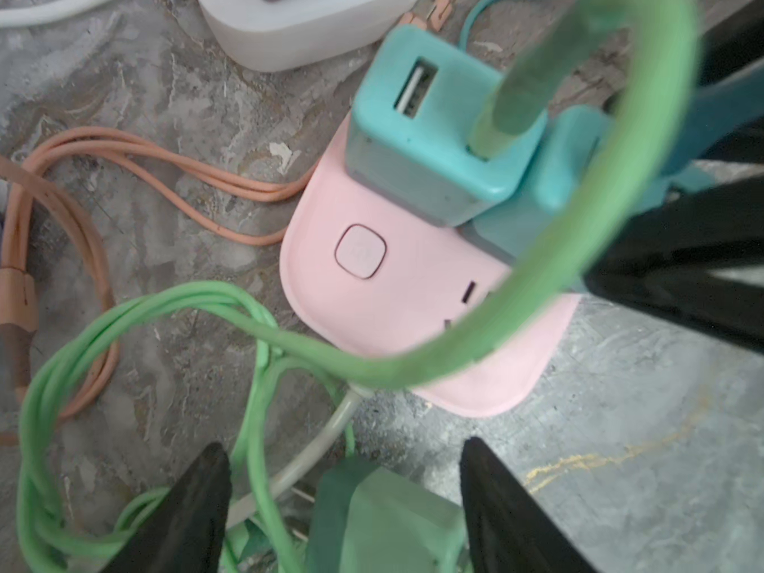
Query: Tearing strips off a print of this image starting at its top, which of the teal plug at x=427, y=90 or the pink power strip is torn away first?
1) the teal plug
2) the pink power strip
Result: 1
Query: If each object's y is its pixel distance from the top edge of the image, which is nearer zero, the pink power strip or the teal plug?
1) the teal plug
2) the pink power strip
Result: 1
